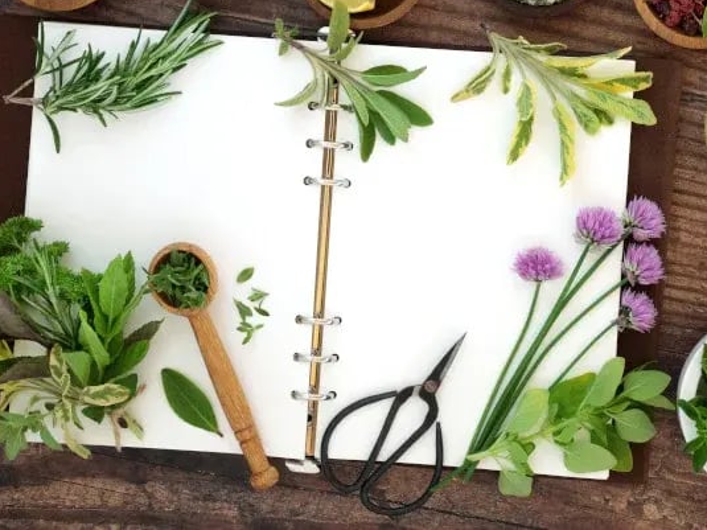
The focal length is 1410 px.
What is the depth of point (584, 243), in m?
0.699
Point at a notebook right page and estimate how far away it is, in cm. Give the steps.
Location: (459, 251)
Edges: (407, 461), (514, 89)
Size in pixels = √((514 - 407)² + (461 - 89)²) = 387 px
True size ≈ 19.4 cm
Distance = focal length × true size / size in pixels = 1410 × 19.4 / 387 = 70.7 cm
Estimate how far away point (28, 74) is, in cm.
70.1
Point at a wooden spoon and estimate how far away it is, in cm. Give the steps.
Location: (220, 369)
Edges: (172, 245), (267, 485)
Size in pixels = √((267 - 172)² + (485 - 245)²) = 258 px
True size ≈ 12.7 cm
Distance = focal length × true size / size in pixels = 1410 × 12.7 / 258 = 69.4 cm
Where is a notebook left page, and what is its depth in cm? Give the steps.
Location: (197, 201)
Edges: (153, 35), (237, 451)
Size in pixels = √((237 - 153)² + (451 - 35)²) = 424 px
True size ≈ 21.1 cm
Distance = focal length × true size / size in pixels = 1410 × 21.1 / 424 = 70.2 cm
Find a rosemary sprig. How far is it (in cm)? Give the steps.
Location: (118, 74)
Edges: (4, 101), (218, 42)
Size in pixels = √((218 - 4)² + (101 - 42)²) = 222 px
True size ≈ 10.7 cm
Distance = focal length × true size / size in pixels = 1410 × 10.7 / 222 = 68.0 cm
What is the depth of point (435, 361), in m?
0.708
